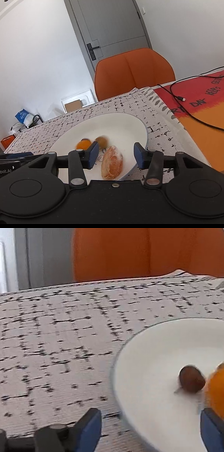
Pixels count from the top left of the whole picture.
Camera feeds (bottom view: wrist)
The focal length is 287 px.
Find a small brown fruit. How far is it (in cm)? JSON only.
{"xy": [191, 377], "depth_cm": 25.4}
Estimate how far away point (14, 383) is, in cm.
24.9
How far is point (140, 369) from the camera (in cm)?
25.4
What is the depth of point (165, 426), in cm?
22.5
